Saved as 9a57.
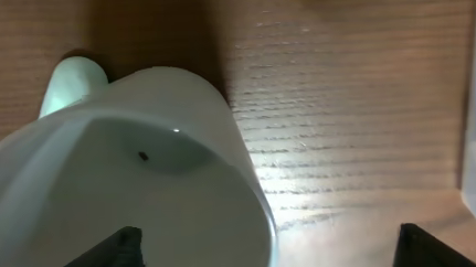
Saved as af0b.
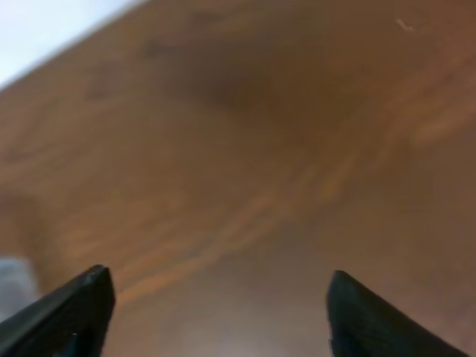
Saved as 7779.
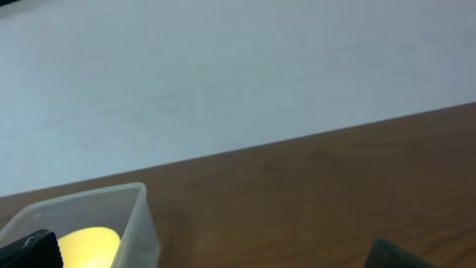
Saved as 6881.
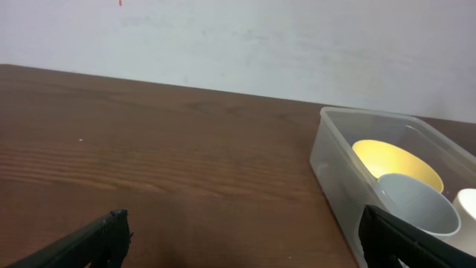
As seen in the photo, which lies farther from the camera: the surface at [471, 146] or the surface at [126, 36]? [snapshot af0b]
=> the surface at [126, 36]
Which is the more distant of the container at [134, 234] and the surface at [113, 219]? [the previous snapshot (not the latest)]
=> the surface at [113, 219]
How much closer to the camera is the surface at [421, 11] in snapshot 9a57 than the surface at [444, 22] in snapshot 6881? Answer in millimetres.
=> 388 mm
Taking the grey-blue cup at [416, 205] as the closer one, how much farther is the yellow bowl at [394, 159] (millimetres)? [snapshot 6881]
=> 100 mm
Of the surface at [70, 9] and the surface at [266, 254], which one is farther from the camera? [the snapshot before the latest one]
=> the surface at [70, 9]
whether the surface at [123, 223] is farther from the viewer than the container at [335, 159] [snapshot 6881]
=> no
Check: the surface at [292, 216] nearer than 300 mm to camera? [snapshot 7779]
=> no
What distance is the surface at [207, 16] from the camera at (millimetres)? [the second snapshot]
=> 394 mm
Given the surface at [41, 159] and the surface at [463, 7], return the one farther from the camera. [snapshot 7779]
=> the surface at [41, 159]
